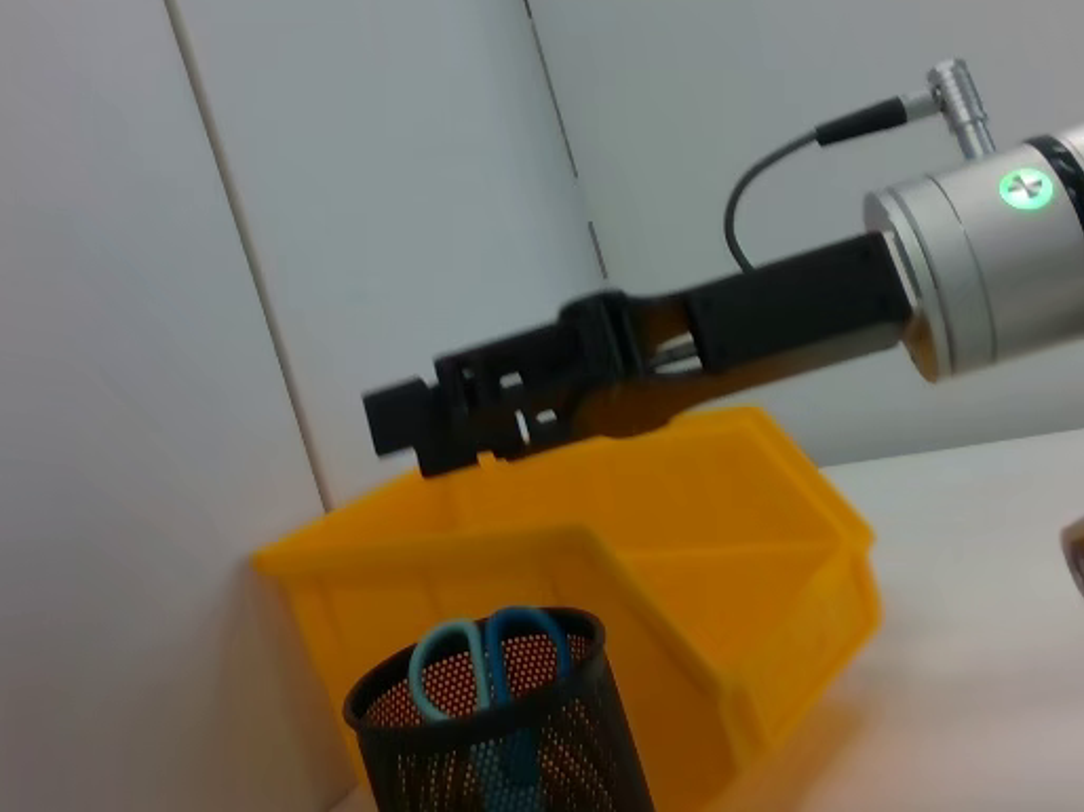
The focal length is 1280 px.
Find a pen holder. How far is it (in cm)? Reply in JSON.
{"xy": [553, 749], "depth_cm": 35.7}
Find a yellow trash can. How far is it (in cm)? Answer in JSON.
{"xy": [699, 532], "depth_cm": 56.5}
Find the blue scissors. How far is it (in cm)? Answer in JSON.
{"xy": [511, 770], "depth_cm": 35.4}
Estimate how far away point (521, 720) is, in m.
0.35
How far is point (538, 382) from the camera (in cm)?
39.4
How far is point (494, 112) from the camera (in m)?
0.86
